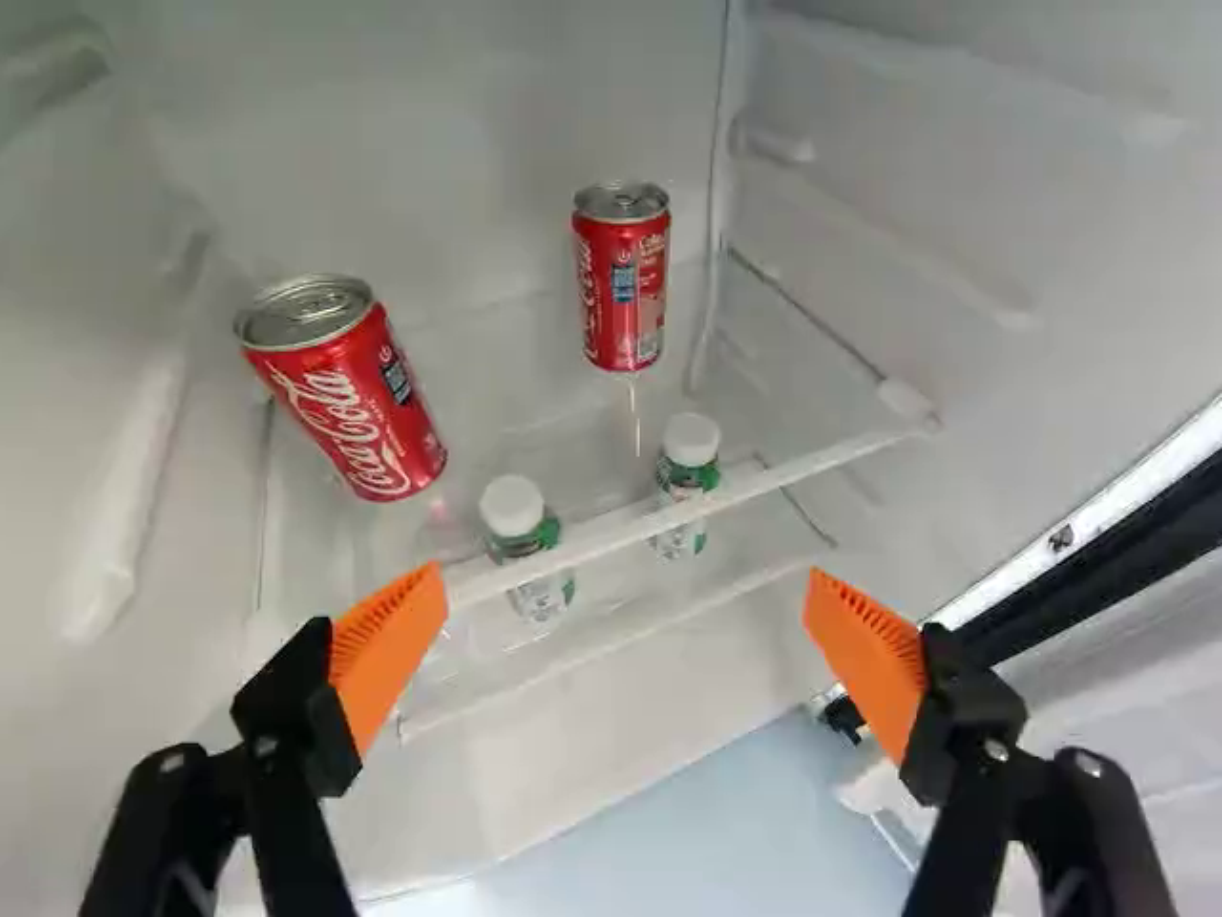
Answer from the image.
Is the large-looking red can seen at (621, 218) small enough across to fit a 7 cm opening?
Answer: Yes.
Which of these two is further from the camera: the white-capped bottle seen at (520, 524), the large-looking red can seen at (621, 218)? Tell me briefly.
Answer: It would be the white-capped bottle.
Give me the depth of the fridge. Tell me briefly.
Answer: Around 26.7 cm.
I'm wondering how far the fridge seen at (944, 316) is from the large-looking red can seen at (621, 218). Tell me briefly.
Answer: Approximately 19.6 cm.
